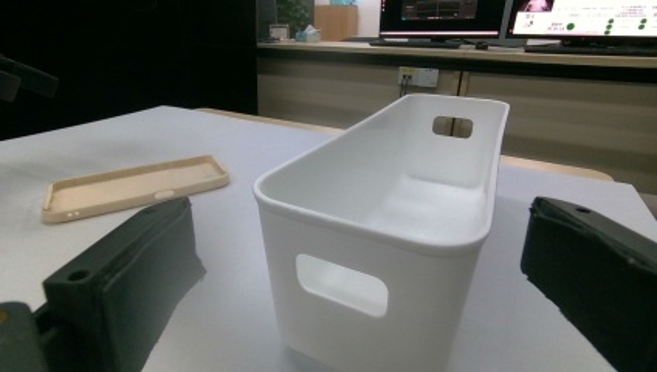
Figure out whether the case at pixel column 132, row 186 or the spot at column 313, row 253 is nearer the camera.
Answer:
Pretty sure it's the spot at column 313, row 253.
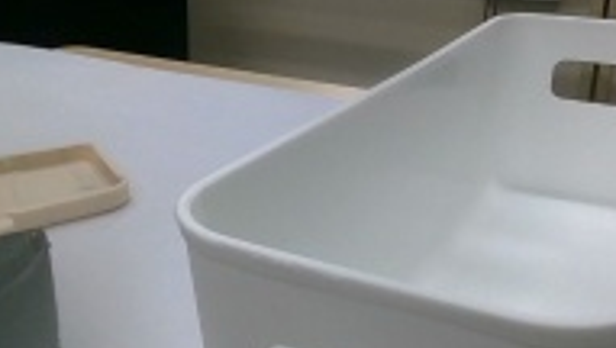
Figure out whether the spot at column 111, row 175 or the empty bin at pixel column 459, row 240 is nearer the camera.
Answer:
Pretty sure it's the empty bin at pixel column 459, row 240.
